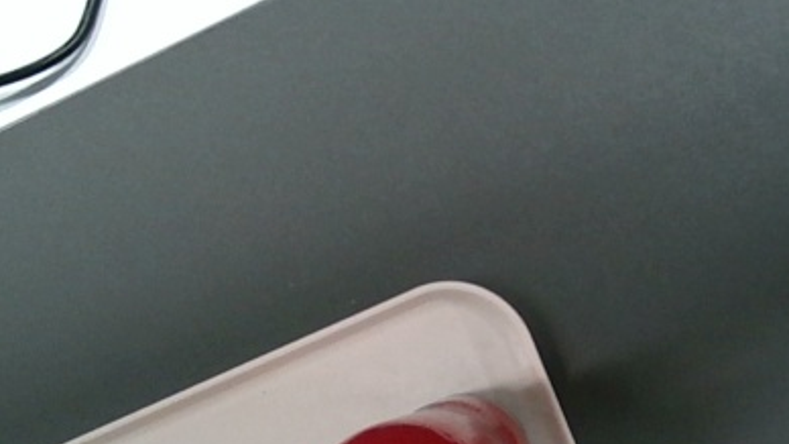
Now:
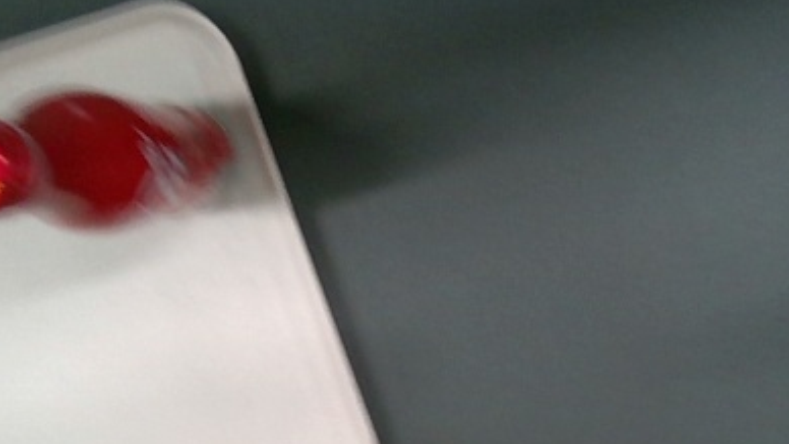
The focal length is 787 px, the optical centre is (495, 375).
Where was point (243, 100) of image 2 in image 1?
[535, 381]
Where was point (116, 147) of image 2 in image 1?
out of view
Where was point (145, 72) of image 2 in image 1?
[419, 360]
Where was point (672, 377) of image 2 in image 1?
out of view
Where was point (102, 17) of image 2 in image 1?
[372, 304]
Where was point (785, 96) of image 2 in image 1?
out of view
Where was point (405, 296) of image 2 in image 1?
out of view
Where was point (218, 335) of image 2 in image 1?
out of view
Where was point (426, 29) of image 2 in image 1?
[756, 275]
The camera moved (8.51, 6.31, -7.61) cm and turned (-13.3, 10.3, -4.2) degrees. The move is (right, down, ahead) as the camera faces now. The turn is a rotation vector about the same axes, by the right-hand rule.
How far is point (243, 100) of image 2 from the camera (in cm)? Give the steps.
In image 1: (535, 381)
Lens distortion: small
With the camera's turn undone = (535, 381) rotated by (13.3, -10.3, 4.2) degrees = (398, 192)
Parallax in x = 398 - 243 = 155 px
Pixels from centre = 398 - 495 = -97 px
Depth = (focal length × move right - pixels from centre × move ahead) / parallax = (787 × 8.51 - (-97) × (-7.61)) / 155 = (6697.37 - 738.17) / 155 = 5959.2 / 155 = 38.4 cm
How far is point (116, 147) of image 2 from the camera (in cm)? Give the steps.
In image 1: out of view, so can't triangulate
Depth by eye ≈ 26.8 cm
